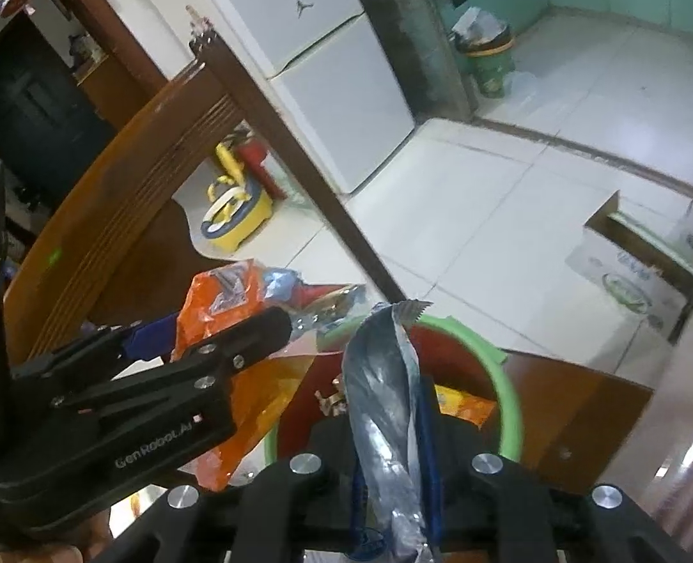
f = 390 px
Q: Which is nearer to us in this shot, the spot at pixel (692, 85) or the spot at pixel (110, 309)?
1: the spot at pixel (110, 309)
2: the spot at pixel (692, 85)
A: 1
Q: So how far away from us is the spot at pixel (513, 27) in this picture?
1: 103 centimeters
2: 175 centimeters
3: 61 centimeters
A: 2
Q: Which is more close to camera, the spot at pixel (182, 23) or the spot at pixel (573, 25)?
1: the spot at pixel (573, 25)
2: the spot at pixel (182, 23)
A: 2
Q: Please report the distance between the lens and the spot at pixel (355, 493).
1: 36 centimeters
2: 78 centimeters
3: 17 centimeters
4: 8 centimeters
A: 4
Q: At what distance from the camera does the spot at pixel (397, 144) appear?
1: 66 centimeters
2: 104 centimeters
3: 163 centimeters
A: 3
